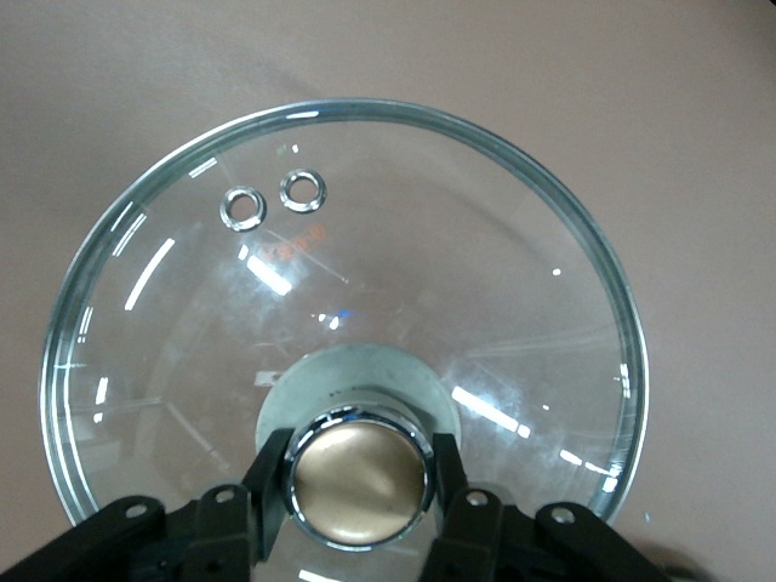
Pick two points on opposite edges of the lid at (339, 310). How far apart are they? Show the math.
Actual size ≈ 24.2 cm
Edges: (54, 312), (635, 308)
Apparent size = √((635 - 54)² + (312 - 308)²) = 581 px
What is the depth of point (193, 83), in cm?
30.1
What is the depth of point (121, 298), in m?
0.205
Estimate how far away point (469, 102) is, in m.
0.321
